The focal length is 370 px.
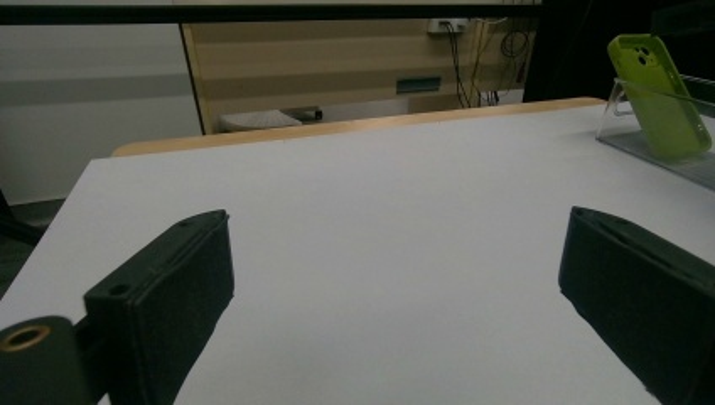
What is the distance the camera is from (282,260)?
251 millimetres

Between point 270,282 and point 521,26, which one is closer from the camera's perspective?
point 270,282

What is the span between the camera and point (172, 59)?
1235 mm

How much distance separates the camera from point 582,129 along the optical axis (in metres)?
0.477

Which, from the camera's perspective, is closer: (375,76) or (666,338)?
(666,338)

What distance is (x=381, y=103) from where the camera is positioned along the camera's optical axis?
1.618m

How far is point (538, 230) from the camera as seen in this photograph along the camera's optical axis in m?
0.285

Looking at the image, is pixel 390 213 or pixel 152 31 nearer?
pixel 390 213

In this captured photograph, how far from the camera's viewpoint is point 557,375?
181 millimetres

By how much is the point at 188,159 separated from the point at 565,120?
1.602ft

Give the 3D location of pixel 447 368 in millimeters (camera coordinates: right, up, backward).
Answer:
(45, -84, -184)

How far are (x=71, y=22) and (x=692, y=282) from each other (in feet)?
3.859

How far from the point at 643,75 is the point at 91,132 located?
4.942ft

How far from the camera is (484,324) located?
0.207 m

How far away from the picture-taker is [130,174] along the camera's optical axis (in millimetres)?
355

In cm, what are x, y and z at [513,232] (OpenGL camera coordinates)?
(12.1, -2.3, -28.3)

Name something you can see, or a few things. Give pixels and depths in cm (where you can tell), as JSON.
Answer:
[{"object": "lime-green phone case", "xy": [661, 93], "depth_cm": 36.8}, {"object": "clear stand", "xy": [666, 156]}]

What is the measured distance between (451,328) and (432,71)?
155.5cm
